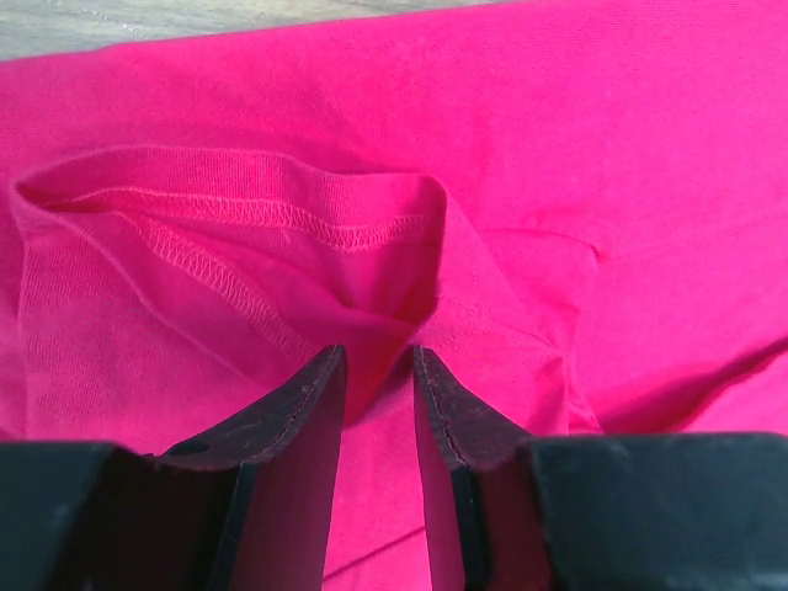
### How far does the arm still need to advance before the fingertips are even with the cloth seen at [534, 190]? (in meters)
0.059

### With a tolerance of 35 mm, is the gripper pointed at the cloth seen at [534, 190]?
no

